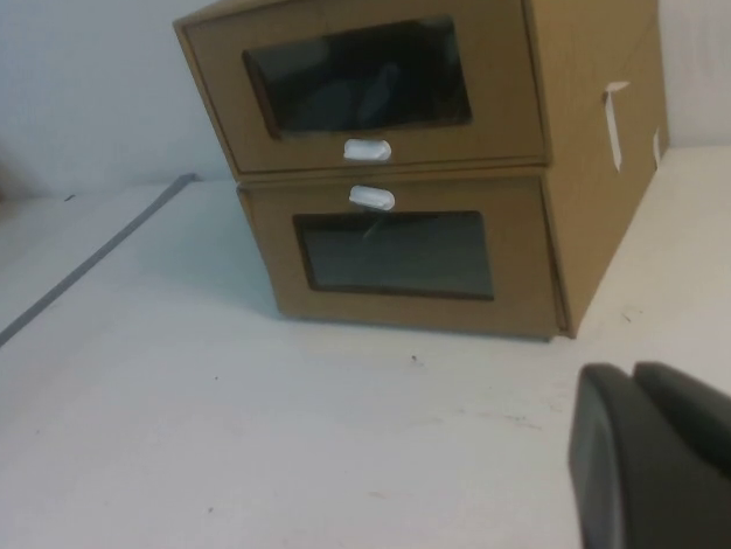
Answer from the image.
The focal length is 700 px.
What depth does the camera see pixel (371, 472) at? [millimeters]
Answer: 473
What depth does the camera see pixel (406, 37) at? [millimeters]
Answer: 459
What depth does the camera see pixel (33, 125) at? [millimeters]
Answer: 1294
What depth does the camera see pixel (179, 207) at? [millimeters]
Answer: 1115
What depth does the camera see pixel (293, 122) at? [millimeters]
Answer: 546
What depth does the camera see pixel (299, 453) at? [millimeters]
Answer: 511
